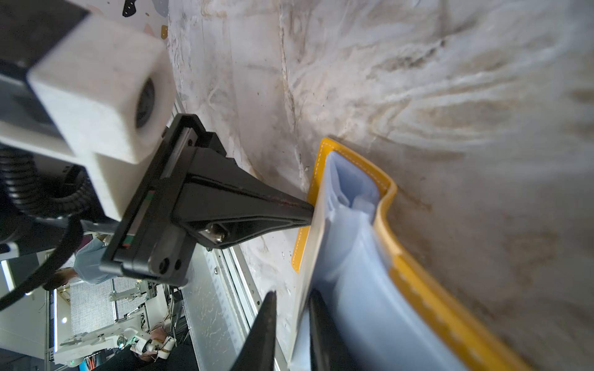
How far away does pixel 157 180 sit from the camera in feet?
0.40

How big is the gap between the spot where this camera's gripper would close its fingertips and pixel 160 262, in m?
0.07

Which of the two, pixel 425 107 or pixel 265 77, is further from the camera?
pixel 265 77

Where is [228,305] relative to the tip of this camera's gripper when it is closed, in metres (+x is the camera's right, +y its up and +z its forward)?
(-0.093, -0.119, 0.212)

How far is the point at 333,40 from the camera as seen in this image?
0.12 meters

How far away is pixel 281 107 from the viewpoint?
0.16 meters

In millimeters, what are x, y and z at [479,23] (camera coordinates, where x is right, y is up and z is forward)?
(64, 51, 72)

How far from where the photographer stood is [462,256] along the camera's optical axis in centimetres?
8.3

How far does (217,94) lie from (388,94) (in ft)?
0.68

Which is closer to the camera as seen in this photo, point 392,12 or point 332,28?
point 392,12

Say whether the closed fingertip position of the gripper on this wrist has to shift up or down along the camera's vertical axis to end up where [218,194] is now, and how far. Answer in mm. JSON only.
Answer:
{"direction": "up", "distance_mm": 44}

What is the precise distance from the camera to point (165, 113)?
7.7cm

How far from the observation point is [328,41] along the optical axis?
0.12 m

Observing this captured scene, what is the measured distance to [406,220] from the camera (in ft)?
0.32

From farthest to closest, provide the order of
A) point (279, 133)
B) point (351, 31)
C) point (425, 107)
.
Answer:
point (279, 133), point (351, 31), point (425, 107)

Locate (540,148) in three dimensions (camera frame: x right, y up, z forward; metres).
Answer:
(0.077, 0.010, 0.065)

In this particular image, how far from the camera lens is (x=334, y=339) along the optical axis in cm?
6.6

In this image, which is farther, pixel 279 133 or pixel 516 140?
pixel 279 133

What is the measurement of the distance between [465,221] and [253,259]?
0.20 m

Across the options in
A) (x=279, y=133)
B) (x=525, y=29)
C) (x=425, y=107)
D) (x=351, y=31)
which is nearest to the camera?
(x=525, y=29)

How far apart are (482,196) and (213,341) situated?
1.626 feet

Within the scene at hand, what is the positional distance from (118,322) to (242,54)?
1001 mm

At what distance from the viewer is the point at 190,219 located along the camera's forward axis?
0.11 m

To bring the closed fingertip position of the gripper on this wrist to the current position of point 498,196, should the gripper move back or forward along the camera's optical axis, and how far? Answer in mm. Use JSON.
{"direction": "back", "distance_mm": 21}

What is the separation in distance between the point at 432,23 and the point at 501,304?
10.2cm

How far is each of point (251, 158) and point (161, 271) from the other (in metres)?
0.12

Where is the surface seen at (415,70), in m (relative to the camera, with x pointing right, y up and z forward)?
(0.052, 0.045, 0.088)
